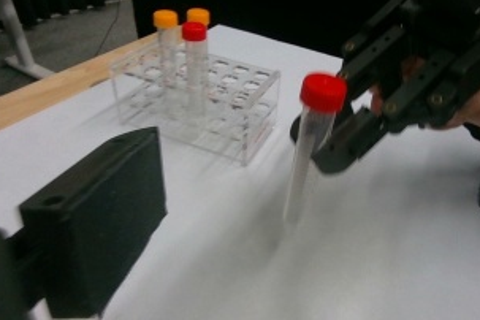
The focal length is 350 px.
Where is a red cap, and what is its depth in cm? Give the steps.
Location: (323, 86)
Endpoints: (301, 87), (344, 98)
Apparent size = sqrt((344 - 301)^2 + (98 - 87)^2) = 44 px
Real size ≈ 2.1 cm
Depth = focal length * real size / apparent size = 350 * 2.1 / 44 = 16.7 cm
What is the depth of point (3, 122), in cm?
39.1
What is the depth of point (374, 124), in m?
0.180
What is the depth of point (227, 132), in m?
0.363
